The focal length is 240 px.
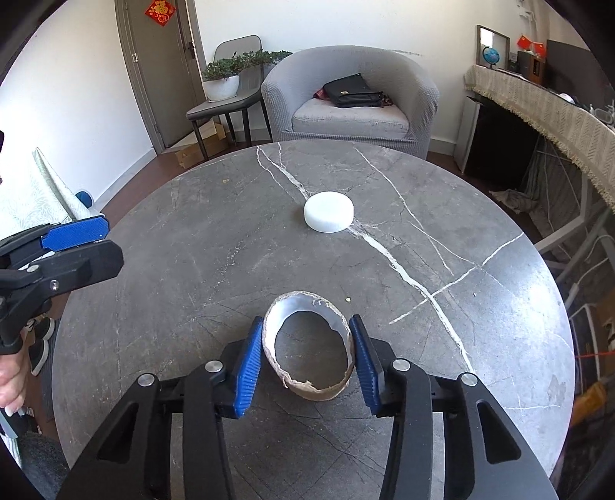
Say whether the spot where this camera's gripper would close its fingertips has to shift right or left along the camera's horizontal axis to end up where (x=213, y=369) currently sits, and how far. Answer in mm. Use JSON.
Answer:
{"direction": "left", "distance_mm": 35}

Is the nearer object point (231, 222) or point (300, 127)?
point (231, 222)

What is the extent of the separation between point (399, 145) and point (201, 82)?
8.169ft

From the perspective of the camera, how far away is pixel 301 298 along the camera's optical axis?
0.125 m

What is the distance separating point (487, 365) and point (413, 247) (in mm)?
100

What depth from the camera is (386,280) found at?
0.147m

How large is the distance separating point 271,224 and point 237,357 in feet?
0.408

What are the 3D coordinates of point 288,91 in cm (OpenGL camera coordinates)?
(-7.4, 68.0, -77.9)

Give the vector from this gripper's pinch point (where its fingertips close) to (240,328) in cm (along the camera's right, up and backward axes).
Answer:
(-4.1, -0.5, -0.5)

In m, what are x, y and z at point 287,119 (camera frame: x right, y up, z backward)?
(-0.081, 0.573, -0.841)

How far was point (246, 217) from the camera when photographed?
7.81 inches

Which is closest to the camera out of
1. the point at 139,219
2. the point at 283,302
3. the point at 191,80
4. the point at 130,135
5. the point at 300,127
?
the point at 283,302

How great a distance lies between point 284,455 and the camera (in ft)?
0.282

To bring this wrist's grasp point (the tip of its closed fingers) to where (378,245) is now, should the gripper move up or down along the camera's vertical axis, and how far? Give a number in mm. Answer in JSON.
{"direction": "up", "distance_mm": 47}

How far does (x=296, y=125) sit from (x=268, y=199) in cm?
81.0

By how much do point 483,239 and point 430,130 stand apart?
836 mm

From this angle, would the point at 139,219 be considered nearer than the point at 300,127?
Yes

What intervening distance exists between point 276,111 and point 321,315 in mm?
933

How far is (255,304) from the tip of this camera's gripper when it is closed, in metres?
0.037

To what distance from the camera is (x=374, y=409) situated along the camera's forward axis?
2.61 inches

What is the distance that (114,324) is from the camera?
0.455 feet

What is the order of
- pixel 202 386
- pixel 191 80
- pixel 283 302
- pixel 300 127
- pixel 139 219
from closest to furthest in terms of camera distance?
pixel 202 386 → pixel 283 302 → pixel 139 219 → pixel 300 127 → pixel 191 80

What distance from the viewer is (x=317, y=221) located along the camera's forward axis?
176 mm

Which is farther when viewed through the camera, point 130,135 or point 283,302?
point 130,135

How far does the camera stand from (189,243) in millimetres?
186

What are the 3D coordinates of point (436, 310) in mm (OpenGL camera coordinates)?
(80, -32, -128)

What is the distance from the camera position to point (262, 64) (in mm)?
1041
